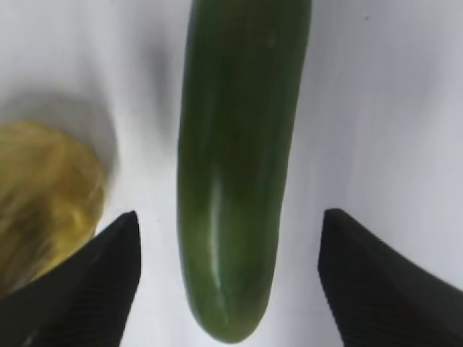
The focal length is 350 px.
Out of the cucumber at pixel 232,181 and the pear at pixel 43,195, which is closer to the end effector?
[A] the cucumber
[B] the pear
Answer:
[A] the cucumber
